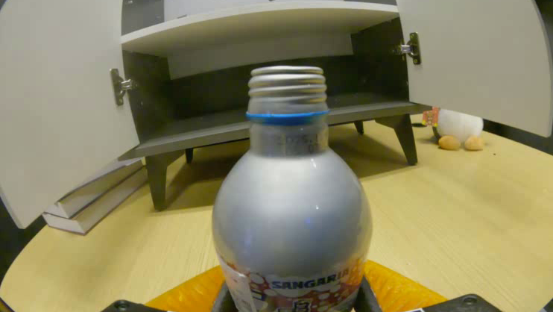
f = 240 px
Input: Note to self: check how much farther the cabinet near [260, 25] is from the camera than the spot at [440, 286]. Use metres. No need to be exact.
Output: 0.19 meters
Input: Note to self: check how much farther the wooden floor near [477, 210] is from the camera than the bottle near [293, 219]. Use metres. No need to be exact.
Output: 0.14 meters
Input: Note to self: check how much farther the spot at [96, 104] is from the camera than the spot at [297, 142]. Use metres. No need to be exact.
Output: 0.13 meters
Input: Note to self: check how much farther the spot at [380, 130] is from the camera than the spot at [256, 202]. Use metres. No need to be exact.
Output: 0.45 meters
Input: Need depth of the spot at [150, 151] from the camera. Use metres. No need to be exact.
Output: 0.30 meters
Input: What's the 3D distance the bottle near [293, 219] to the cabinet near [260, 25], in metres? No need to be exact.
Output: 0.37 meters
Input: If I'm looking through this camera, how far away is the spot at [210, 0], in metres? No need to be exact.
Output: 0.46 meters
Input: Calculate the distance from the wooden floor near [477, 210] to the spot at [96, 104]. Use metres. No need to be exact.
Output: 0.48 meters
